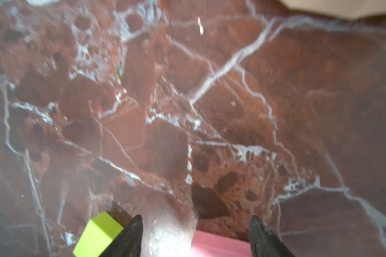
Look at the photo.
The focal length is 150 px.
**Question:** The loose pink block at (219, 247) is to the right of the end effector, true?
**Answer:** yes

